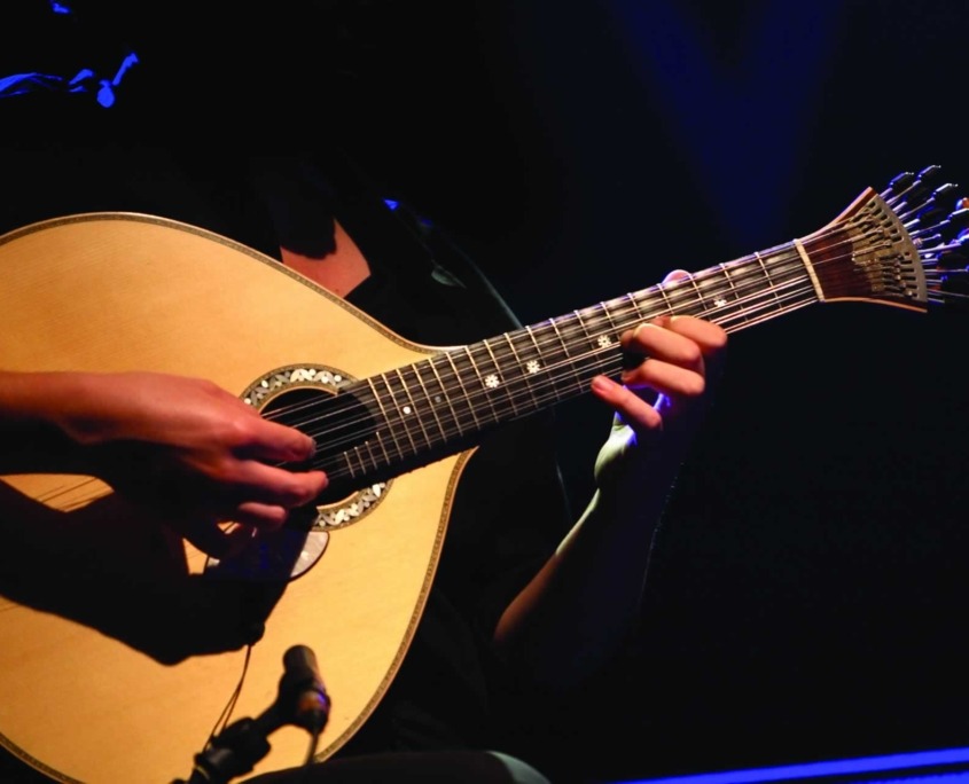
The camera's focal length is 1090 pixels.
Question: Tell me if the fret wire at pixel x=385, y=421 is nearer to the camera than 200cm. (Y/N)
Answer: Y.

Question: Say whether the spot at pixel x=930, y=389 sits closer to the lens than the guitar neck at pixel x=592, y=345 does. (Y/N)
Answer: N.

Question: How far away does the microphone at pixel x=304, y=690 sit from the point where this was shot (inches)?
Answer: About 24.5in.

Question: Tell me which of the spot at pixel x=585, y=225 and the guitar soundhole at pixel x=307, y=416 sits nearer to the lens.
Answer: That's the guitar soundhole at pixel x=307, y=416.

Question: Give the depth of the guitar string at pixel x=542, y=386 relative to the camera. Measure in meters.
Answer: 0.730m from the camera.

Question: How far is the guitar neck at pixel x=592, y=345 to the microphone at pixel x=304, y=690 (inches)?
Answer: About 11.4in apart.

